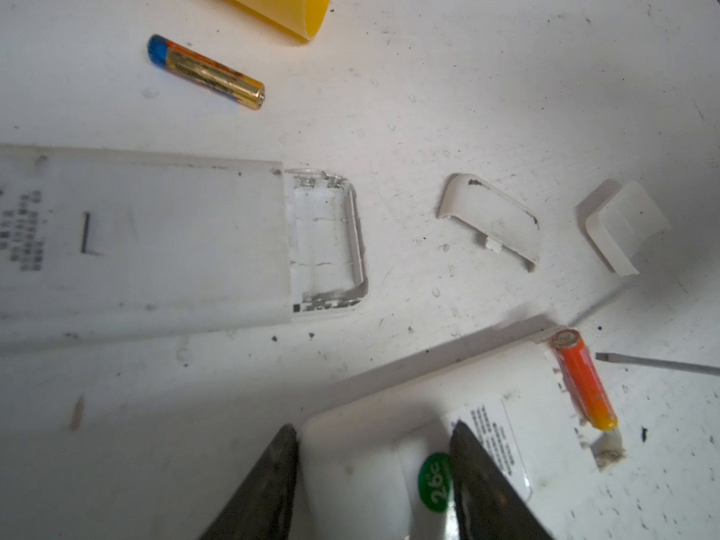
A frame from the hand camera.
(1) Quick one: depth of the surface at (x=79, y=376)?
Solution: ~91mm
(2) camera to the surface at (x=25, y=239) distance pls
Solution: ~83mm
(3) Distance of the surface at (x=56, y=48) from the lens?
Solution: ~114mm
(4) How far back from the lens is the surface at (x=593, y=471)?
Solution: ~110mm
